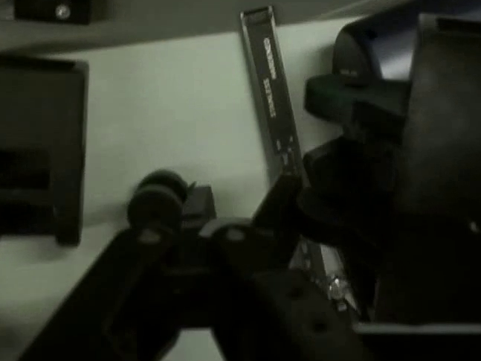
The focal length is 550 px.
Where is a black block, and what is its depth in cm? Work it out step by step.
Position in the image: (23, 150)
Edge pixels: (21, 234), (22, 56)
Size in pixels = sqrt((22 - 21)^2 + (234 - 56)^2) = 178 px
Actual size ≈ 7.3 cm
Depth = focal length * actual size / size in pixels = 550 * 7.3 / 178 = 22.6 cm
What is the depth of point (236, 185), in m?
0.280
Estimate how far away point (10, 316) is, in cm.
26.9
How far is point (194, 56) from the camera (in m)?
0.261
